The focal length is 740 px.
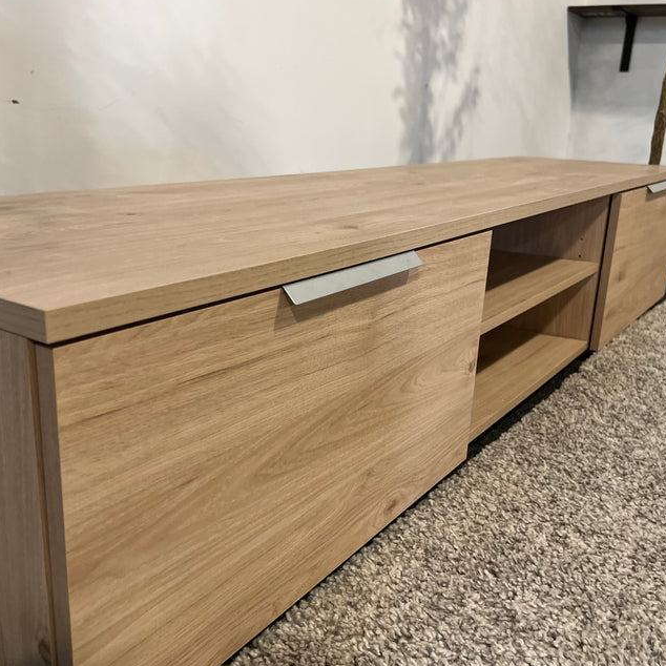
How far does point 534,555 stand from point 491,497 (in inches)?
6.1

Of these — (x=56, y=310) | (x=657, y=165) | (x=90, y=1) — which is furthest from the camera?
(x=657, y=165)

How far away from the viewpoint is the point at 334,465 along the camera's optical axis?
0.88 metres

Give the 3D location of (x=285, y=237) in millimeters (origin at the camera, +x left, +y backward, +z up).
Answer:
(53, -825, 106)

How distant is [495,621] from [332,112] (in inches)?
59.3

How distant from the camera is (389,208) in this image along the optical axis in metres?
1.09

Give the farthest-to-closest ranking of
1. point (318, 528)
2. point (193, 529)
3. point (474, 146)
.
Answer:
point (474, 146) → point (318, 528) → point (193, 529)

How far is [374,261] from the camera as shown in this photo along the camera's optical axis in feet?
2.81

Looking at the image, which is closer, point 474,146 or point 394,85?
point 394,85

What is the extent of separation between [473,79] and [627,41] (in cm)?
137

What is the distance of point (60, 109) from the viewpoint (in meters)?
1.32

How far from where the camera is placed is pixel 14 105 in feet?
4.10

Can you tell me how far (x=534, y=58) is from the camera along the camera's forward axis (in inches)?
129

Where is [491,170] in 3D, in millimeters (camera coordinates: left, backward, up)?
(-386, -1817, 396)

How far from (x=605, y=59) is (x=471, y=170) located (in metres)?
2.41

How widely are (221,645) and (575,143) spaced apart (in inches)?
144

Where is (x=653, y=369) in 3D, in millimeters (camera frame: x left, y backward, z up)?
(-758, -1754, -86)

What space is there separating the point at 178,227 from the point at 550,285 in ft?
2.96

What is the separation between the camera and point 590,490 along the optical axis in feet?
3.94

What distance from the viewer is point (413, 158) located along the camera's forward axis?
96.8 inches

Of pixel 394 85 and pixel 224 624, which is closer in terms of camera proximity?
pixel 224 624

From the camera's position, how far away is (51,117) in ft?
4.29

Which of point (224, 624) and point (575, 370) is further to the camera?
point (575, 370)
